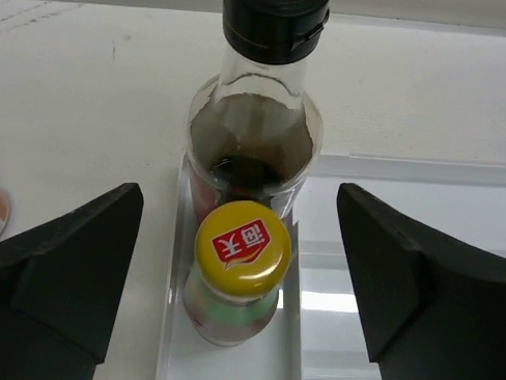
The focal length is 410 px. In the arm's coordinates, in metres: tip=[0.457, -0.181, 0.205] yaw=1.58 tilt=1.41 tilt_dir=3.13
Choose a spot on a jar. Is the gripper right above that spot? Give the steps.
Jar: pixel (243, 240)
Going straight down, the gripper lands at: (237, 193)
Error right in the picture ≈ 0.002 m
Error up in the picture ≈ -0.018 m
Picture right, in the arm's axes = (cos(yaw), sin(yaw)) = (cos(1.58), sin(1.58)) = (-0.009, 1.000)
Picture up, in the arm's axes = (-sin(yaw), cos(yaw)) = (-1.000, -0.009)
Move = error right × picture right + error up × picture up = 0.002 × (-0.009, 1.000) + (-0.018) × (-1.000, -0.009) = (0.018, 0.002) m
New position = tip + move = (0.457, -0.181) + (0.018, 0.002) = (0.475, -0.179) m
Length of the move = √(0.018² + 0.002²) = 0.018 m
Lined up (within 0.02 m)? 0.018 < 0.02, so yes
